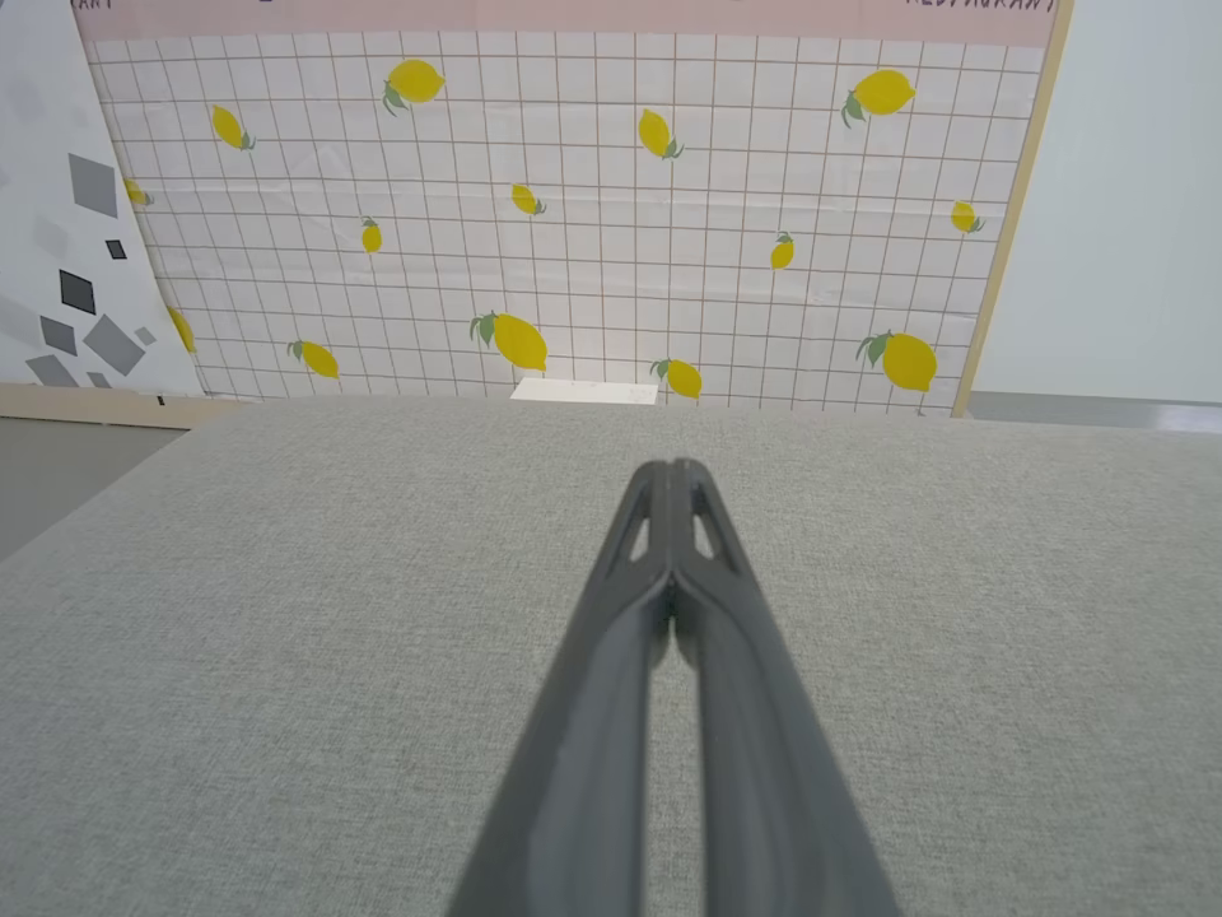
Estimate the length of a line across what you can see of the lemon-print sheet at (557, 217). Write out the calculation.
Actual span: about 123.5 cm
Endpoints: (135, 207), (999, 229)
Span in the image = sqrt((999 - 135)^2 + (229 - 207)^2) = 864 px
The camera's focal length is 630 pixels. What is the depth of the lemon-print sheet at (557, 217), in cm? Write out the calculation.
Depth = focal length * actual span / span in the image = 630 * 123.5 / 864 = 90.1 cm
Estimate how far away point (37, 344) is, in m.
1.054
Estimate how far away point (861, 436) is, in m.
0.412
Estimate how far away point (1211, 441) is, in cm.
41.9
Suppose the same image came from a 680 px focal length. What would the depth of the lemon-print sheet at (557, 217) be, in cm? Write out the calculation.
Depth = focal length * actual span / span in the image = 680 * 123.5 / 864 = 97.2 cm
